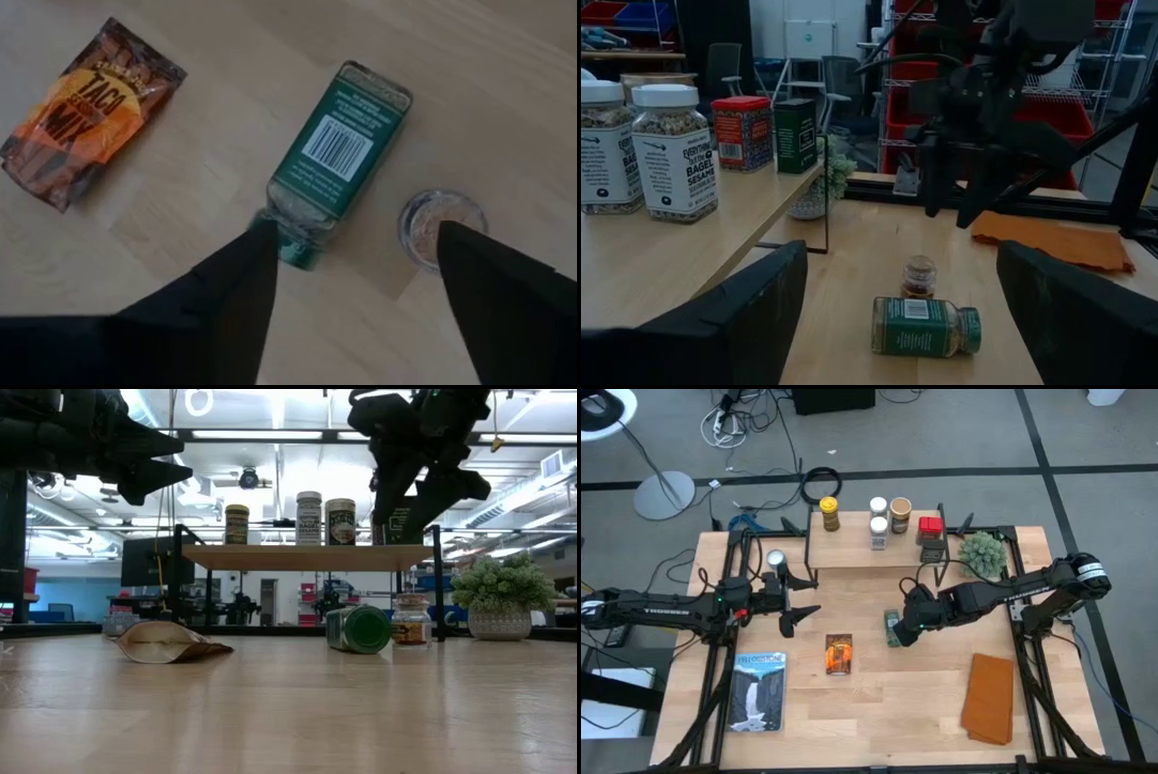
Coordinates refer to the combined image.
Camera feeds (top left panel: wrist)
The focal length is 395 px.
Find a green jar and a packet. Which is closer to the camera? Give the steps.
Green jar: pixel (336, 161), depth ≈ 19.6 cm
Packet: pixel (85, 109), depth ≈ 26.5 cm
Comparison: 19.6 < 26.5
Closer to the camera: green jar
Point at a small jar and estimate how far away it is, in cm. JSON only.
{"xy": [425, 218], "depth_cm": 22.7}
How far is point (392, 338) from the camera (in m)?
0.223
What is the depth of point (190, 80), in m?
0.266
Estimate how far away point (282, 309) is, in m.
0.237
